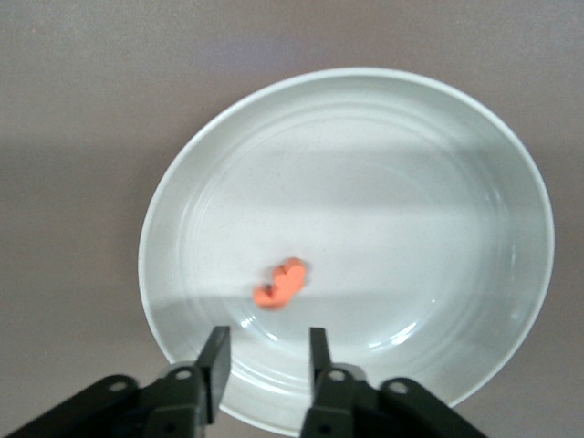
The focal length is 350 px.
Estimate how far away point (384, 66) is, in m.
0.161
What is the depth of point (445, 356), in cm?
20.1
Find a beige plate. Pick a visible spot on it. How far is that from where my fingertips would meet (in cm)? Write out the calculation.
Where the fingertips would meet: at (271, 349), depth ~ 16.4 cm
Beige plate: at (365, 182), depth ~ 17.3 cm
Forward = object depth - fingertip depth = 17.3 - 16.4 = 0.9 cm
Right of the fingertips ~ 4.6 cm
Down from the fingertips ~ -7.9 cm
Total distance = sqrt(forward**2 + right**2 + down**2) = sqrt(0.9**2 + 4.6**2 + (-7.9)**2) = 9.2 cm
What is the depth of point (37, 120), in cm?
16.5
